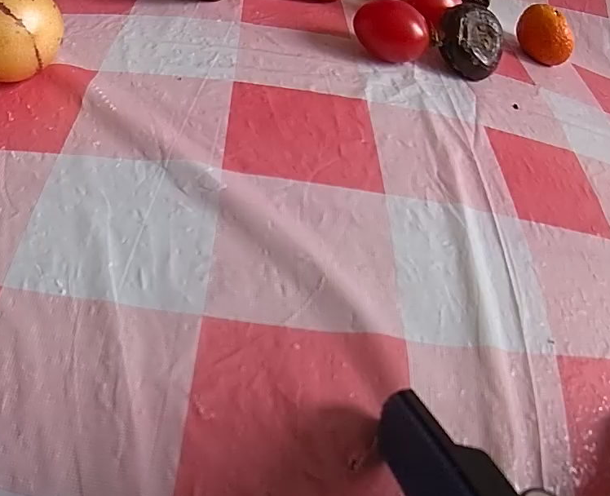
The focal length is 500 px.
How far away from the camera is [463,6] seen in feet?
0.758

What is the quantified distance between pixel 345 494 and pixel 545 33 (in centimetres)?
28.4

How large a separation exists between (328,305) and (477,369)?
48 millimetres

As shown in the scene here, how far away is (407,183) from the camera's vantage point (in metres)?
0.179

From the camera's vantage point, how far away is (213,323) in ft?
0.423

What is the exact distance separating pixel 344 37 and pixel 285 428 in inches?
7.77

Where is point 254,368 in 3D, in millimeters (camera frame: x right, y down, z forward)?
(-12, 30, 124)

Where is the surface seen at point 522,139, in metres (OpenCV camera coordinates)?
(0.105, -0.050, 0.219)

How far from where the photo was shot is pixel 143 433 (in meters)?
0.107

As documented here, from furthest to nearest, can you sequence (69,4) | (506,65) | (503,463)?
(506,65), (69,4), (503,463)

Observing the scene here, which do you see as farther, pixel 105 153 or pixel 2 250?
pixel 105 153

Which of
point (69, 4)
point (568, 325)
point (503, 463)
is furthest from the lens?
point (69, 4)

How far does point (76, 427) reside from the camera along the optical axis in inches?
4.06

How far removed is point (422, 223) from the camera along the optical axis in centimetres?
16.8

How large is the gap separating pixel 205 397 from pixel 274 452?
0.071 feet

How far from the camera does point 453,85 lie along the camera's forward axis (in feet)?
0.769

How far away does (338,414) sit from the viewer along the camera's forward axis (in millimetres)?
121

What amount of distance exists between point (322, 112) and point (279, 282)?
8.4cm

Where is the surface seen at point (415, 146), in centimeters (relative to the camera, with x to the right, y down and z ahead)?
(4.5, -3.9, 19.4)

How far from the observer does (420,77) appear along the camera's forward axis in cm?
23.2

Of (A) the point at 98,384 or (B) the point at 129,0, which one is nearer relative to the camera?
(A) the point at 98,384

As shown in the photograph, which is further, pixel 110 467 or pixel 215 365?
pixel 215 365

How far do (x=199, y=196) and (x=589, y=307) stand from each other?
0.474 feet
